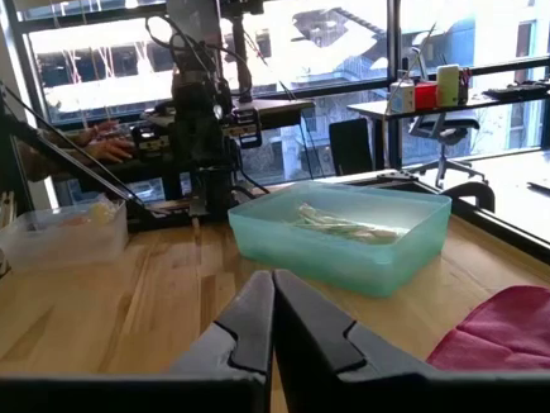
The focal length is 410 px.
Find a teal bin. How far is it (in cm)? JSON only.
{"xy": [369, 269], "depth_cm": 44.4}
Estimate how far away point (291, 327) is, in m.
0.08
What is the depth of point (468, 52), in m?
3.57
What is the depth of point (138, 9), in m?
3.38
